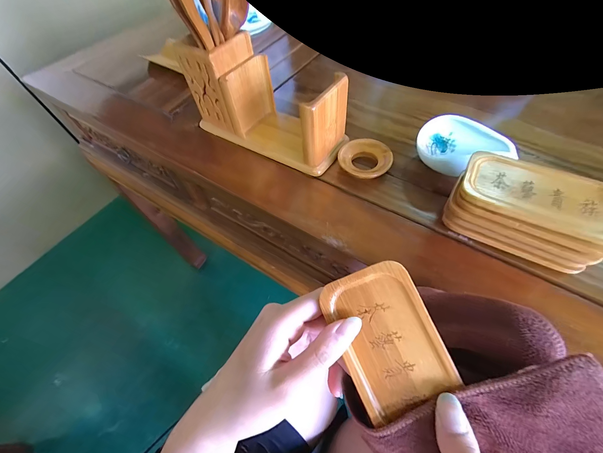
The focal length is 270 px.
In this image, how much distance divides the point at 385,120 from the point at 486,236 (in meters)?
0.191

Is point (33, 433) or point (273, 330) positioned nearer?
point (273, 330)

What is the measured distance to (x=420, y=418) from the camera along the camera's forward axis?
0.156 metres

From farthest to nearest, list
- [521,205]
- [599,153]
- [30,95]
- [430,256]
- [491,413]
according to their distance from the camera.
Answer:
1. [30,95]
2. [599,153]
3. [430,256]
4. [521,205]
5. [491,413]

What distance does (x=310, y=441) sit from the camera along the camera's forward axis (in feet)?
1.226

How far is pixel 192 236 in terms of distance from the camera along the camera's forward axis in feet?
3.471

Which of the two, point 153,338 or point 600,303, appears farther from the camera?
point 153,338

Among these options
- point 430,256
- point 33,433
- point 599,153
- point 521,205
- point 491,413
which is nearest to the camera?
point 491,413

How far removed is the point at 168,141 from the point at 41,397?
145.1 centimetres

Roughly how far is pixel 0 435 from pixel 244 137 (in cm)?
158.8

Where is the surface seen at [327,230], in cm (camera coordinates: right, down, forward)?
(2.6, 0.4, 26.2)

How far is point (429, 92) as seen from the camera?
1.535ft

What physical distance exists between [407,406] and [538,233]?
0.155 metres

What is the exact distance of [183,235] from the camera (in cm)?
105.3

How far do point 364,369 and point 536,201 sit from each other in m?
0.177

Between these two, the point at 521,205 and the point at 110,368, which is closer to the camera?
the point at 521,205

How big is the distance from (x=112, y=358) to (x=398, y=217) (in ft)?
5.148

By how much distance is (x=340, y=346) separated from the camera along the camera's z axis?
164 mm

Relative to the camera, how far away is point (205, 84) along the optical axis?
0.305 meters

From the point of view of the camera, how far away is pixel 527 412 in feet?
0.445

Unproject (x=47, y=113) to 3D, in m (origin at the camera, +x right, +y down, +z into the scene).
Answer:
(-0.913, -0.405, 0.952)

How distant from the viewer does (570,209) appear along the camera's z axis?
19.3cm

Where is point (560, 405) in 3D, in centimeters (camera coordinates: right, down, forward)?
(12.6, 8.7, 12.9)
